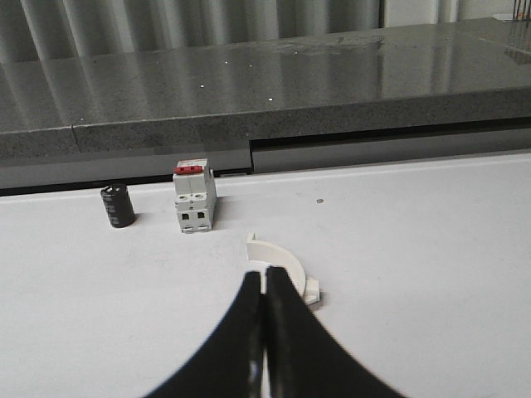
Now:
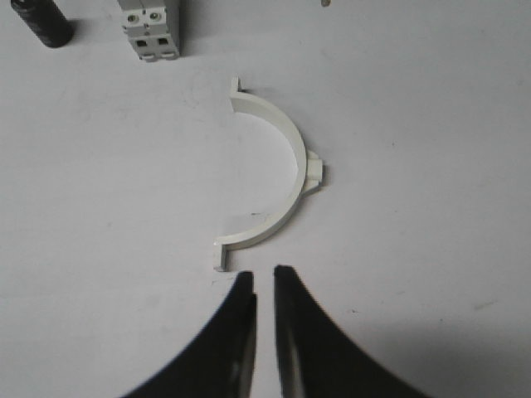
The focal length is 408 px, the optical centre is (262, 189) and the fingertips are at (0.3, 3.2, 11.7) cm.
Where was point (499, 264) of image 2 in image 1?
[489, 363]
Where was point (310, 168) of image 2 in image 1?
[309, 285]
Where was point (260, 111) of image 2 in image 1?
[268, 254]
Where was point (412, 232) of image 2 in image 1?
[404, 338]
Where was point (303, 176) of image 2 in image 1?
[302, 291]
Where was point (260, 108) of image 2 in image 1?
[269, 249]
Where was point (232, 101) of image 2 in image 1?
[248, 247]
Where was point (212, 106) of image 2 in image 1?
[232, 257]
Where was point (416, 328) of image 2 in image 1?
out of view
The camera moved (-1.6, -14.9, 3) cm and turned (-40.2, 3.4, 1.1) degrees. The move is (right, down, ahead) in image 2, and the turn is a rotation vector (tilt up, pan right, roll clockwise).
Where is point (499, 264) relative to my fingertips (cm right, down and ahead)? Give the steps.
Match in image 1: (489, 363)
Lens distortion: small
Without the rotation = (489, 363) rotated by (40.2, -3.4, -1.1) degrees = (451, 59)
Disparity in y = 59 - 264 = -205 px
Pixels from centre = 59 - 189 = -130 px
Depth = (focal length · move down - pixels from centre · move ahead) / disparity = (408 · (-14.9) - (-130) · 3) / (-205) = (-6079.2 - (-390)) / (-205) = -5689.2 / (-205) = 27.8 cm
Right of the camera ≈ 15.9 cm
Down from the camera ≈ 5.1 cm
From the fingertips = (right, down, depth) - fingertips = (15.9, 5.1, 27.8) - (0.3, 3.2, 11.7) = (15.6, 1.9, 16.1) cm
Between the fingers? no
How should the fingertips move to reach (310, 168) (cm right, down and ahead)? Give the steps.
Match in image 1: (309, 285)
Lens distortion: small
Without the rotation = (309, 285) rotated by (40.2, -3.4, -1.1) degrees = (286, -19)
Disparity in y = -19 - 168 = -187 px
Pixels from centre = -19 - 189 = -208 px
Depth = (focal length · move down - pixels from centre · move ahead) / disparity = (408 · (-14.9) - (-208) · 3) / (-187) = (-6079.2 - (-624)) / (-187) = -5455.2 / (-187) = 29.2 cm
Right of the camera = (x - centre x) · depth / focal length = (310 - 262) · 29.2 / 408 = 3.4 cm
Down from the camera = (y - centre y) · depth / focal length = (168 - 189) · 29.2 / 408 = -1.5 cm
From the fingertips = (right, down, depth) - fingertips = (3.4, -1.5, 29.2) - (0.3, 3.2, 11.7) = (3.1, -4.7, 17.5) cm
Between the fingers? no
